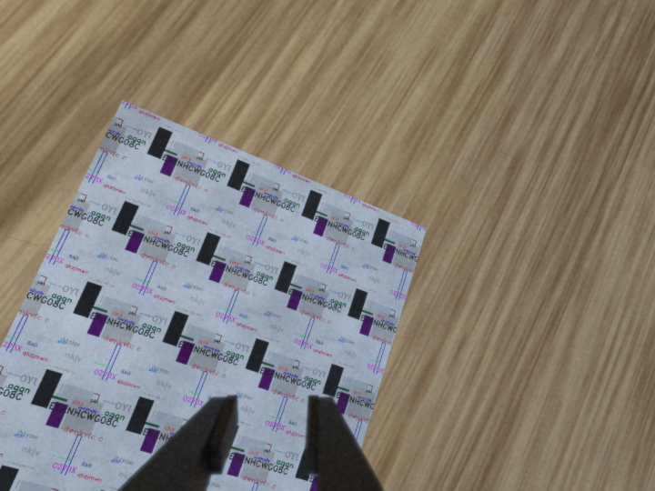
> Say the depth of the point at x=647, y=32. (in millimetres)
Maybe 376 mm.
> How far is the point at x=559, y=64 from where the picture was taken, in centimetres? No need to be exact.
Maybe 35 cm.
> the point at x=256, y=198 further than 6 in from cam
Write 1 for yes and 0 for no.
1
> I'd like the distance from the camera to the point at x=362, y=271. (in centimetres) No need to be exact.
28 cm or so.
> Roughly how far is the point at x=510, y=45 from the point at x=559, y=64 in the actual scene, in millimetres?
Around 45 mm, point to point.
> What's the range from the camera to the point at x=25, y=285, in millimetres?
Roughly 234 mm from the viewpoint.
